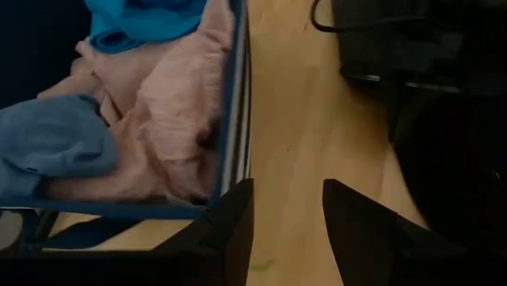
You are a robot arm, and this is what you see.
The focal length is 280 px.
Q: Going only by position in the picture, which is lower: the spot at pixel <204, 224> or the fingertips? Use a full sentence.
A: The spot at pixel <204, 224> is lower in the picture.
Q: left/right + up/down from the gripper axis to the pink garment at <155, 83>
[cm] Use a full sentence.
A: To line the gripper up with the pink garment at <155, 83> in its own frame, it should move 10.4 cm left and 2.1 cm up.
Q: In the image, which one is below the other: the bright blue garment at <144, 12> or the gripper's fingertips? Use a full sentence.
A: The gripper's fingertips appear below the bright blue garment at <144, 12> in the image.
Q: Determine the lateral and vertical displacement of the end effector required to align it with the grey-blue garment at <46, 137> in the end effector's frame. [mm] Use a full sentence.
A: To center the grey-blue garment at <46, 137> on the tool axis, the gripper moves 195 mm left and 20 mm down.
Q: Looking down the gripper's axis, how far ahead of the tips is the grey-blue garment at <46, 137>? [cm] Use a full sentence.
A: The fingertips would draw level with the grey-blue garment at <46, 137> after a forward move of 12.9 cm.
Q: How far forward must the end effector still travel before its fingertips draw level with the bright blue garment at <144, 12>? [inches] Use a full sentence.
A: Along the tool axis, the bright blue garment at <144, 12> sits beyond the tool tip by 8.2 in.
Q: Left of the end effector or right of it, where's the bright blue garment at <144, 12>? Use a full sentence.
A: To line up with the bright blue garment at <144, 12>, the gripper must shift left.
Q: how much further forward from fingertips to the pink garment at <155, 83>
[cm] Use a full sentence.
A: For the fingertips to be even with the pink garment at <155, 83>, the arm must advance 14.9 cm.
